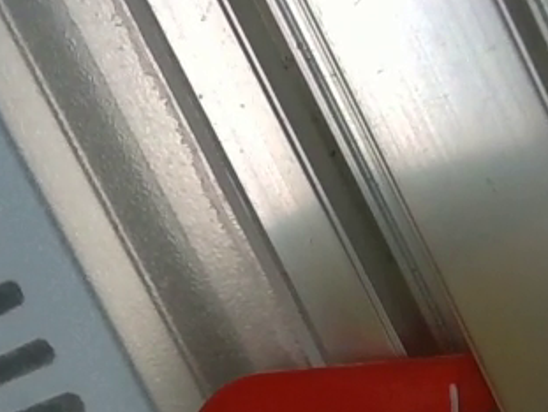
Based on this photo, what's the distance between point [62, 136] and point [215, 358]? Measure in m. Tell me briefly. I'd say 0.040 m.
distance camera point [506, 83]
Measure in m. Tell me briefly. I'd say 0.083 m.
the camera and point [62, 136] less than 0.05 m apart? No.
Give the depth of point [536, 328] relative to the camera. Measure in m. Tell me briefly. Around 0.088 m.
Can you tell how far point [309, 203] is from the camera? Measure in m. Tell me briefly. I'd estimate 0.093 m.
Distance from point [39, 7] to point [506, 83]? Measure in m. Tell me briefly. Somewhere around 0.064 m.
